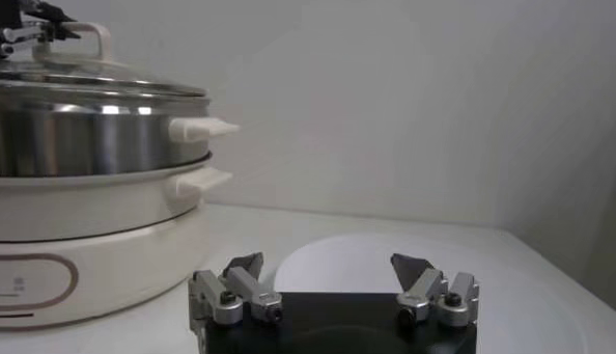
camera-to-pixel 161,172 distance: 340 mm
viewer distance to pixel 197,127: 346 mm
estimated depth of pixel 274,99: 680 mm
